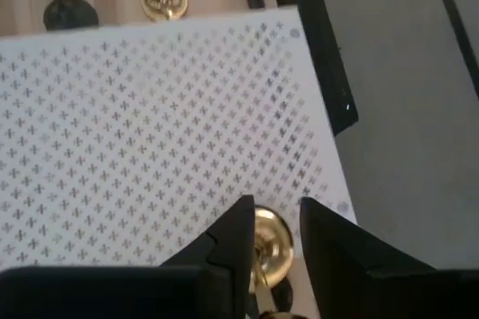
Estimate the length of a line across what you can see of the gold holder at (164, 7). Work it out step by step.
Actual size ≈ 6.3 cm
Opposite edges: (142, 8), (187, 8)
Apparent size = 187 - 142 = 45 px
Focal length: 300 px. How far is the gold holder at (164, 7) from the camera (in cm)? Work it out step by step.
Depth = focal length · actual size / apparent size = 300 · 6.3 / 45 = 42.0 cm
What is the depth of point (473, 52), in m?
1.556
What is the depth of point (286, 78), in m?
0.270
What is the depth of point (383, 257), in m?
0.062
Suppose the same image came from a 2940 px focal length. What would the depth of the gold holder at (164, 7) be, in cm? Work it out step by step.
Depth = focal length · actual size / apparent size = 2940 · 6.3 / 45 = 411.6 cm
